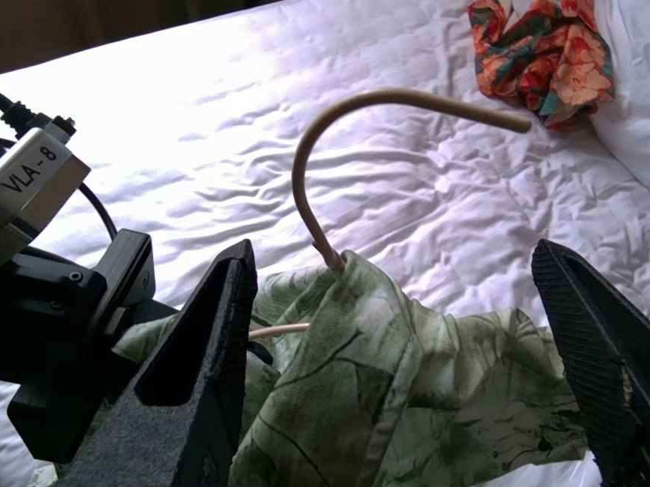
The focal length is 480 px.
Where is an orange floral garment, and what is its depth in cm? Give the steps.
Pixel: (543, 65)
Edge pixels: (475, 69), (609, 52)
Span in pixels = sqrt((609 - 475)^2 + (69 - 52)^2) = 135 px
Physical span ≈ 23.7 cm
Distance = focal length * physical span / span in pixels = 480 * 23.7 / 135 = 84.3 cm
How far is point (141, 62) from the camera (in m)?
0.82
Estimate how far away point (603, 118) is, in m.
0.86
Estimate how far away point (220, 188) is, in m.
0.73
